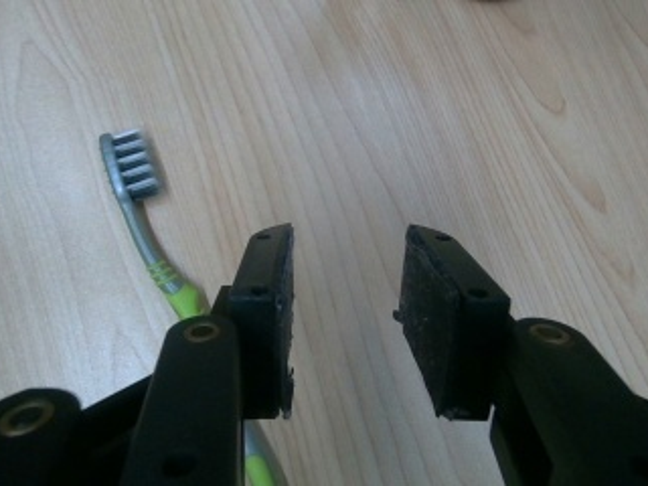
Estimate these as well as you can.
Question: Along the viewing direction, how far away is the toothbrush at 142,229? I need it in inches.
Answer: ~6.7 in.

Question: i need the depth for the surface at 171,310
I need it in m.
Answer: ~0.174 m.

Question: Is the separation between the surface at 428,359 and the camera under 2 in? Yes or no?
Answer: No.

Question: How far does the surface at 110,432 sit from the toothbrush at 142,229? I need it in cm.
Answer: ~12.0 cm.

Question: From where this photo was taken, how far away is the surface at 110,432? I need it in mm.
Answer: ~62 mm.

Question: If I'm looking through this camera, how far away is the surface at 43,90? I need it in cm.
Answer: ~17.6 cm.

